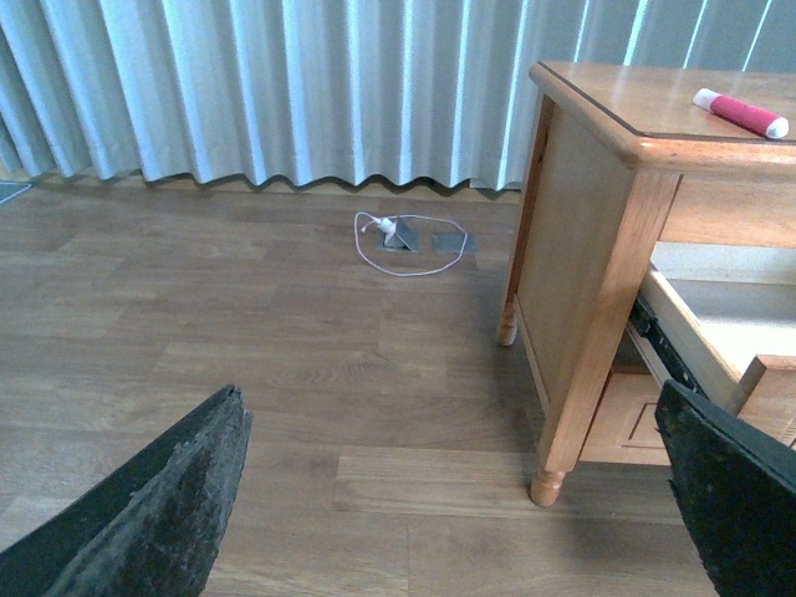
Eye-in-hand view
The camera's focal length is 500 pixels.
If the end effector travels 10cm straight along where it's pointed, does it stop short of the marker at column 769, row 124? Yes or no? Yes
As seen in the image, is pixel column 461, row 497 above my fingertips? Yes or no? No
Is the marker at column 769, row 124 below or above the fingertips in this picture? Above
